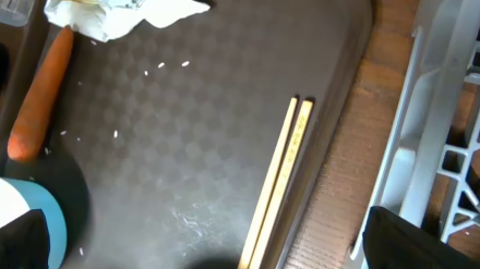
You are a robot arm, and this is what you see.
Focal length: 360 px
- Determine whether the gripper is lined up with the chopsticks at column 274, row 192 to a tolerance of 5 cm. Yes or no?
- no
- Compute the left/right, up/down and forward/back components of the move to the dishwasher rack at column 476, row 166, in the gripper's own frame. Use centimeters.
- right: 16.3 cm, down: 5.1 cm, forward: 11.2 cm
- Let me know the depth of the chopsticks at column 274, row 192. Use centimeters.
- 26.4 cm
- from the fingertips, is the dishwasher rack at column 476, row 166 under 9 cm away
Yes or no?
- no
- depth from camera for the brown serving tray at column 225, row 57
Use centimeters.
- 28.7 cm
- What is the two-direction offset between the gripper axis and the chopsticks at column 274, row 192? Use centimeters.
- right: 4.7 cm, down: 9.5 cm
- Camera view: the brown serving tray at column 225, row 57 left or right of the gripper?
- right
